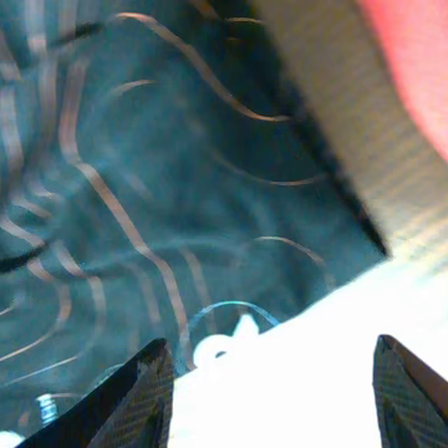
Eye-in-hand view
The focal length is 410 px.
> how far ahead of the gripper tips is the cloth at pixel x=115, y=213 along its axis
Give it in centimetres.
approx. 7.3 centimetres
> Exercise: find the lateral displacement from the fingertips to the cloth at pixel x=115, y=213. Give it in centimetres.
left by 6.1 centimetres
